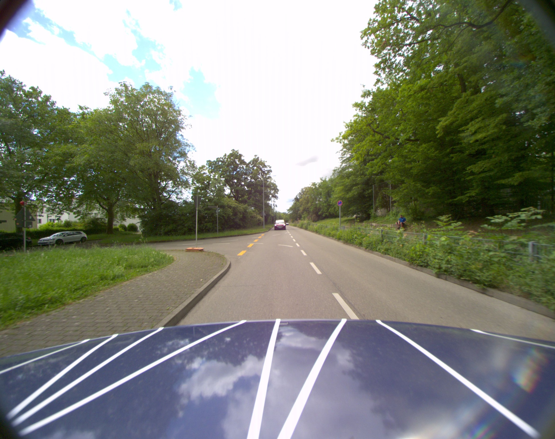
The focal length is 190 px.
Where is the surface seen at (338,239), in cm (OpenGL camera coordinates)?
(403, -121, -1313)

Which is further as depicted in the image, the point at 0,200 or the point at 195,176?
the point at 195,176

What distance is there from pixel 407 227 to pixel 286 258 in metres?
13.4

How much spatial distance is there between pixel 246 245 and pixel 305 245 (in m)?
4.31

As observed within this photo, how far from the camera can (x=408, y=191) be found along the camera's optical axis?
49.4ft

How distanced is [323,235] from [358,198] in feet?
51.7

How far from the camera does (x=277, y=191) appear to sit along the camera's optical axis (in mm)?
51761

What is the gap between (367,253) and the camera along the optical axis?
8665 millimetres

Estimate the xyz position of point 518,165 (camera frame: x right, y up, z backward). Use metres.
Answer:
(12.26, 2.86, -9.97)

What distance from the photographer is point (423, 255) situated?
547 cm

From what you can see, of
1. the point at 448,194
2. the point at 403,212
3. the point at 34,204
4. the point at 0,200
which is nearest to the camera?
the point at 0,200

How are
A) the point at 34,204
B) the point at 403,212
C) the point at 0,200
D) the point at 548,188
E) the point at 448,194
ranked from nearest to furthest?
1. the point at 0,200
2. the point at 548,188
3. the point at 448,194
4. the point at 403,212
5. the point at 34,204

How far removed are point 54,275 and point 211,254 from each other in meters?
5.59

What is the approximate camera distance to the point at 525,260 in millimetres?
3496

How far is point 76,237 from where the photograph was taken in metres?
23.6

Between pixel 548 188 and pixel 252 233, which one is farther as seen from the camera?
pixel 252 233

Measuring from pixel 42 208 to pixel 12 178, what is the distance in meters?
32.4

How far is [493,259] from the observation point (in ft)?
13.1

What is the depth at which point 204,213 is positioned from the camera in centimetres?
2163

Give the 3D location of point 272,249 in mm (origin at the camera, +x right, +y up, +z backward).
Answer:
(-365, -1640, -11576)

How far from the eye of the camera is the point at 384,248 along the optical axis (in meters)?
7.65

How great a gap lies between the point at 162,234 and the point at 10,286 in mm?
20462

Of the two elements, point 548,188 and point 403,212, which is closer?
point 548,188
